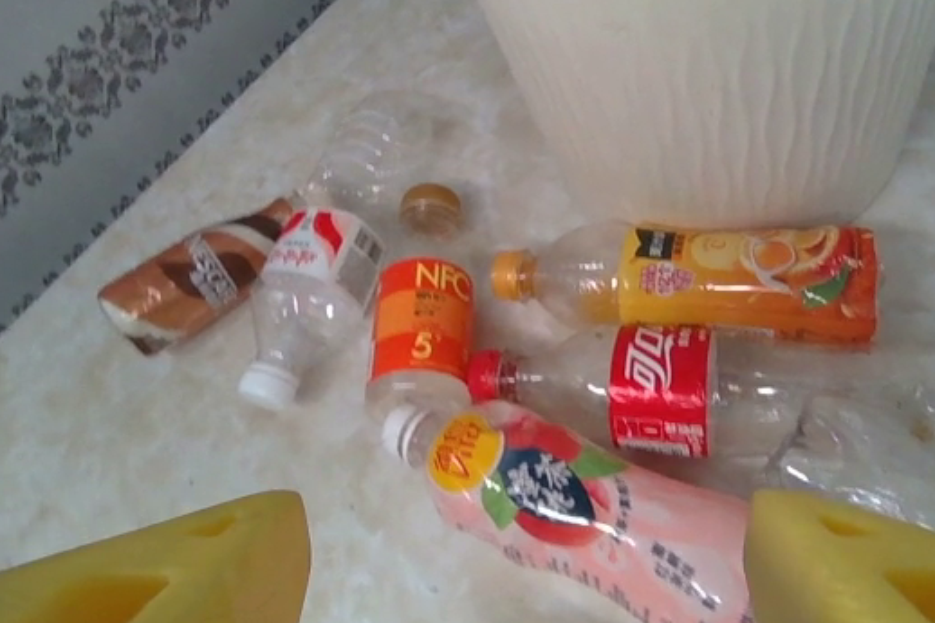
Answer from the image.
Which way the brown-labelled bottle at pixel x=190, y=289 moves to reach the red-labelled bottle at pixel x=668, y=390, left or right in the image: right.
Toward the red-labelled bottle at pixel x=668, y=390, the pink-labelled bottle at pixel x=578, y=511 must move in the image in this vertical direction: up.
Which way the brown-labelled bottle at pixel x=190, y=289 moves to reach the pink-labelled bottle at pixel x=578, y=511, left or right in the image: right.
If the orange-labelled juice bottle at pixel x=740, y=277 were picked up and set down at the pink-labelled bottle at pixel x=578, y=511, it would have traveled across the image to the left.
In image terms, the vertical direction the brown-labelled bottle at pixel x=190, y=289 must move to reach the pink-labelled bottle at pixel x=578, y=511 is down.
Vertical direction of the orange-labelled juice bottle at pixel x=740, y=277 from the pink-labelled bottle at pixel x=578, y=511 in the frame: up
Along the camera's depth axis, the brown-labelled bottle at pixel x=190, y=289 relative to the pink-labelled bottle at pixel x=578, y=511 is farther.
